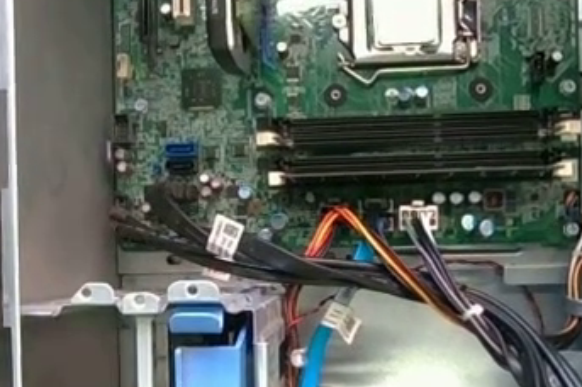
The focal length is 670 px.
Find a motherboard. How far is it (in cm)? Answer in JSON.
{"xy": [346, 29], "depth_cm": 35.4}
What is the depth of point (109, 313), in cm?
37.0
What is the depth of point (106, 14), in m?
0.363
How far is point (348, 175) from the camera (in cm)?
34.1
